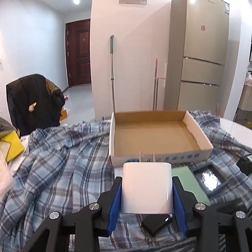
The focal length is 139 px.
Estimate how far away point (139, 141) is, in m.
0.37
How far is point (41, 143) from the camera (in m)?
0.32
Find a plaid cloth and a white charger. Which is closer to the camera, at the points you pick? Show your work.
Plaid cloth: pixel (61, 159), depth: about 28.7 cm
White charger: pixel (147, 188), depth: about 10.1 cm
Comparison: 10.1 < 28.7
Answer: white charger
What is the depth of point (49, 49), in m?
2.00
